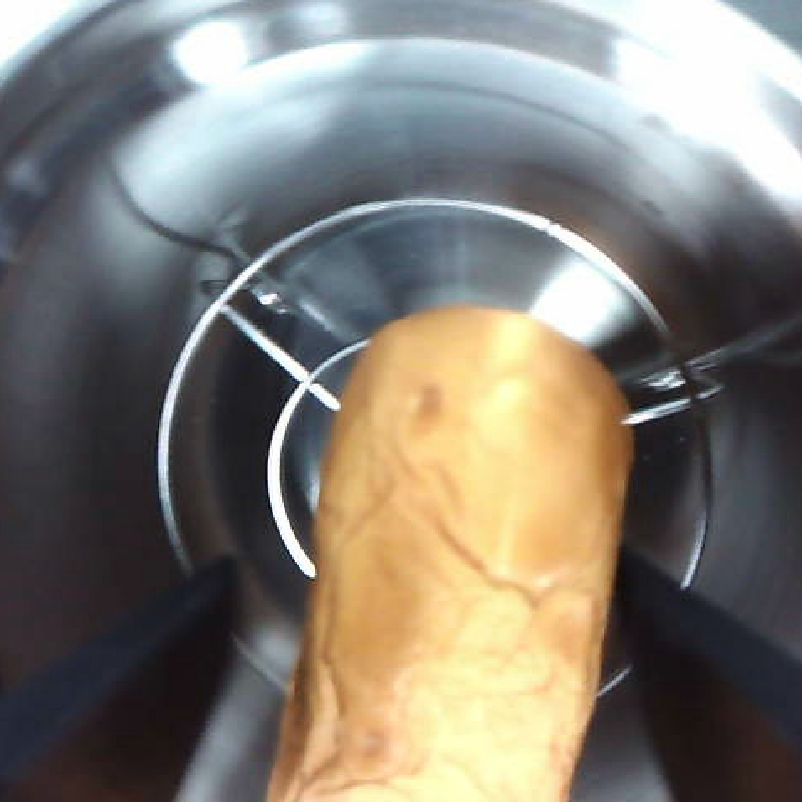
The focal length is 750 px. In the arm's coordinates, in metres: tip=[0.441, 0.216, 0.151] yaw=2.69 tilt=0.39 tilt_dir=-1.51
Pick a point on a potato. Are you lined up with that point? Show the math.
Potato: pixel (463, 567)
Going straight down, the gripper lands at: (430, 578)
Gap right in the picture ≈ 0.009 m
Gap up in the picture ≈ 0.007 m
Picture right, in the arm's axes = (cos(yaw), sin(yaw)) = (cos(2.69), sin(2.69)) = (-0.900, 0.436)
Picture up, in the arm's axes = (-sin(yaw), cos(yaw)) = (-0.436, -0.900)
Move = gap right * picture right + gap up * picture up = 0.009 * (-0.900, 0.436) + 0.007 * (-0.436, -0.900) = (-0.011, -0.002) m
New position = tip + move = (0.441, 0.216) + (-0.011, -0.002) = (0.430, 0.214) m
Distance to move = sqrt((-0.011)^2 + (-0.002)^2) = 0.011 m
Lined up (within 0.02 m)? 0.011 < 0.02, so yes
